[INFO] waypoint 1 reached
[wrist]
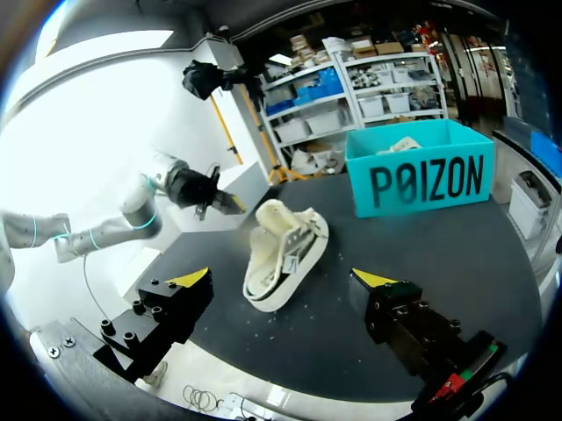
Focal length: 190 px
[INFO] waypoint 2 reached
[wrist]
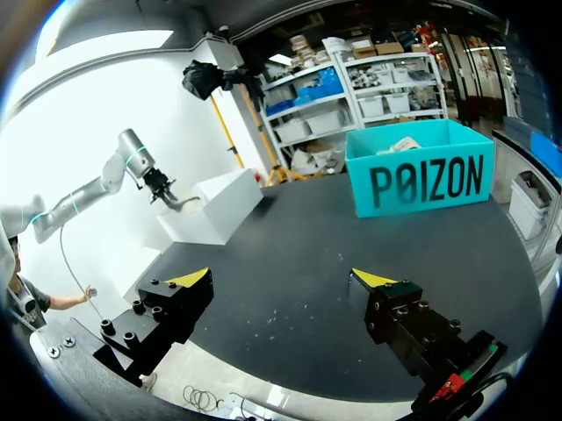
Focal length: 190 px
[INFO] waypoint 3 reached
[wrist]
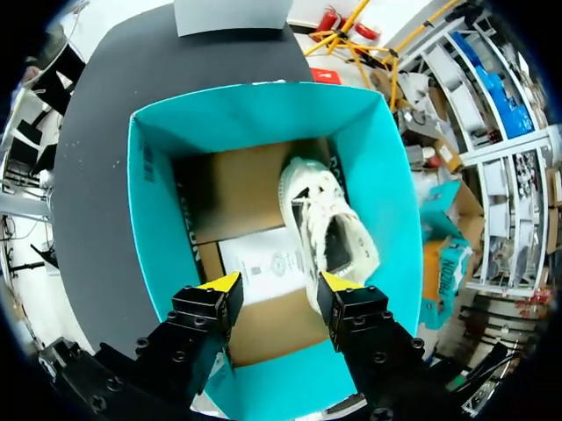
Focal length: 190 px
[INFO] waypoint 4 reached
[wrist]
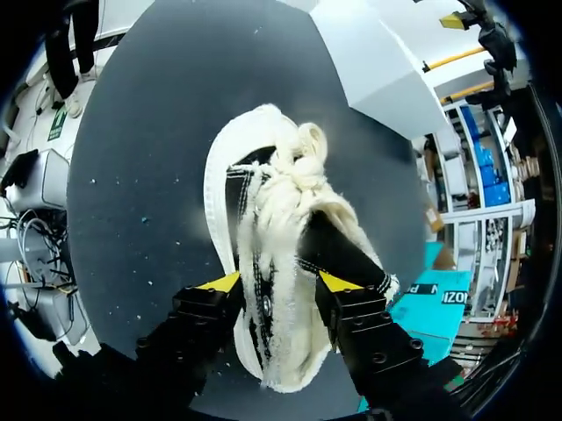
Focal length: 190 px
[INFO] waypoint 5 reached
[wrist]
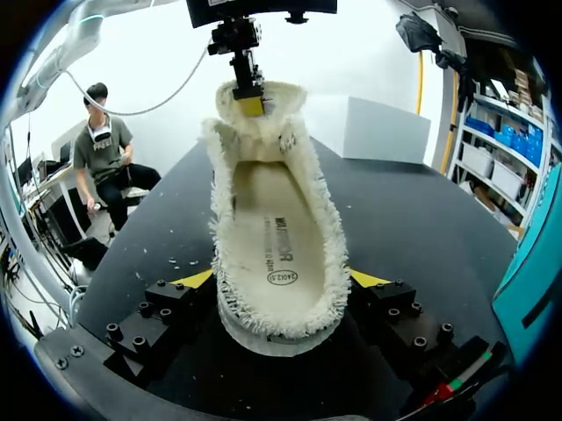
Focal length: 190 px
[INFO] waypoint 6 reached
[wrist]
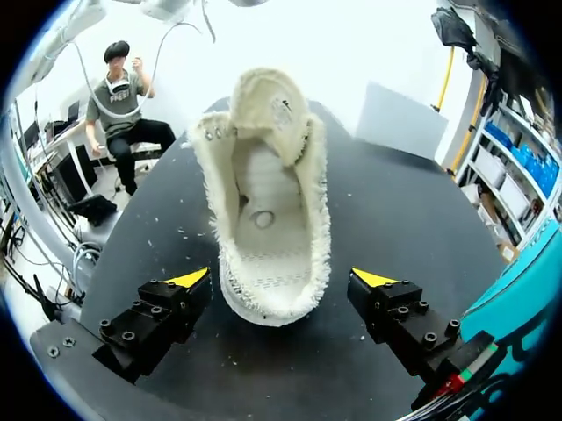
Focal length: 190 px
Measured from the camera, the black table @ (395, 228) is 197 millimetres away.
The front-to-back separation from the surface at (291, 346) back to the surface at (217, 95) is 1169 millimetres.
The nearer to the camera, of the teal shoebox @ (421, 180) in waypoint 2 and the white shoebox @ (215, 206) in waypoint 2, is the teal shoebox.
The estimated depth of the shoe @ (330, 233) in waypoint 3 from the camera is 240 millimetres.
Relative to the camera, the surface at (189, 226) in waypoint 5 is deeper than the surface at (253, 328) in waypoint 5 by 106 millimetres.
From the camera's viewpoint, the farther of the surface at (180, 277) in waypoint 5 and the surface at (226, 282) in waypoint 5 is the surface at (180, 277) in waypoint 5.
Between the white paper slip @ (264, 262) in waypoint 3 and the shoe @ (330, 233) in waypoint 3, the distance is 114 millimetres.
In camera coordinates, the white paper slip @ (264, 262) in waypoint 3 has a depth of 283 millimetres.
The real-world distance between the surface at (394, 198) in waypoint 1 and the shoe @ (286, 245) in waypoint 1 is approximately 265 millimetres.
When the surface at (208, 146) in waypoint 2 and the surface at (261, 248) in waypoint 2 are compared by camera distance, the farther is the surface at (208, 146) in waypoint 2.
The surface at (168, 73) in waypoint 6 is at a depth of 1046 millimetres.
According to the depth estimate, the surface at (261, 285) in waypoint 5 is 97 millimetres from the camera.
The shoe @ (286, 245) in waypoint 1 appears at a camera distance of 333 millimetres.
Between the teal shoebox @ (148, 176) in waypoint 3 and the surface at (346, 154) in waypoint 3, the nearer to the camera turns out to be the teal shoebox @ (148, 176) in waypoint 3.
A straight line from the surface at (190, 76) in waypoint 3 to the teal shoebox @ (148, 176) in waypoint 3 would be 276 millimetres long.
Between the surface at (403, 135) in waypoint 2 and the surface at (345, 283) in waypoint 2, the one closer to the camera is the surface at (345, 283) in waypoint 2.
